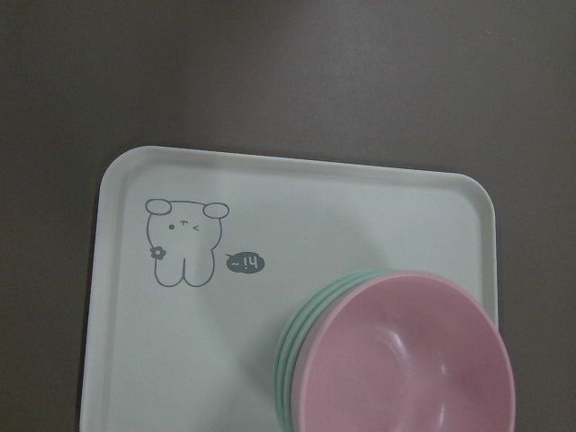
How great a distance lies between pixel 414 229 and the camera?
1.120 ft

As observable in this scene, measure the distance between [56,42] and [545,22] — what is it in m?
0.428

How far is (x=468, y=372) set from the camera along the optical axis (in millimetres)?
257

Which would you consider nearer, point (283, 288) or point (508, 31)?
point (283, 288)

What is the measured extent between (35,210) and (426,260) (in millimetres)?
293

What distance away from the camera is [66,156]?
295 mm

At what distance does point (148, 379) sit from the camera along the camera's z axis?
28.8 cm

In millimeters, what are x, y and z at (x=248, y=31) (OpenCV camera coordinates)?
(-32, -150, 334)

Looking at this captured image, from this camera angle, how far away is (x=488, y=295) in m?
0.347

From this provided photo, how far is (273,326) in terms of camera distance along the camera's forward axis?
0.310 metres

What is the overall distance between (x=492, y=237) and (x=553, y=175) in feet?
0.304

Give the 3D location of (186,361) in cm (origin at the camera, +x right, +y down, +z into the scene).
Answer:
(-7.1, 10.0, 29.4)

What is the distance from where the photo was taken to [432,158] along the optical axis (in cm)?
35.4

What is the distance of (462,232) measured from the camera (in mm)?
350

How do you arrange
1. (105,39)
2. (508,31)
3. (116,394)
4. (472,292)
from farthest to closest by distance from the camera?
(508,31) → (472,292) → (105,39) → (116,394)

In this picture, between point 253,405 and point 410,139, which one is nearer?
point 253,405

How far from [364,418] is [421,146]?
0.217 m

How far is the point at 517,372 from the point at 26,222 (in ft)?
1.296

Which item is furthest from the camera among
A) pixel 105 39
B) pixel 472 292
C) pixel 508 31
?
pixel 508 31

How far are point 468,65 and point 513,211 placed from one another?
135 mm

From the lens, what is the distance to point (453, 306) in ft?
0.808

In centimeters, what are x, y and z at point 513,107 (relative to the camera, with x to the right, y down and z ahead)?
(20.3, -10.0, 37.7)
